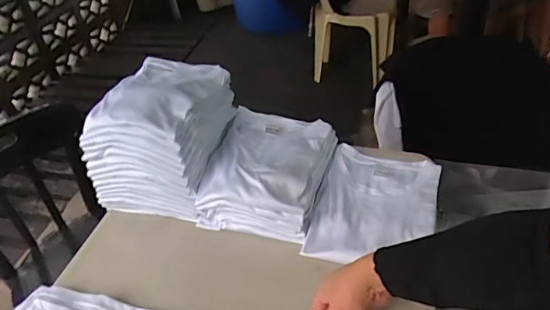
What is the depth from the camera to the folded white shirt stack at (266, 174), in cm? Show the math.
Opposite edges: (282, 116), (242, 232)
Actual size parallel to the image plane ≈ 23.1 cm
Size in the image = √((282 − 242)² + (232 − 116)²) = 123 px
Focal length ≈ 450 px
Depth = focal length × actual size ÷ size in the image = 450 × 23.1 ÷ 123 = 84.5 cm
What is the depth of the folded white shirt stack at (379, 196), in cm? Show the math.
Opposite edges: (311, 216), (436, 216)
Actual size parallel to the image plane ≈ 22.4 cm
Size in the image = 436 − 311 = 125 px
Depth = focal length × actual size ÷ size in the image = 450 × 22.4 ÷ 125 = 80.6 cm
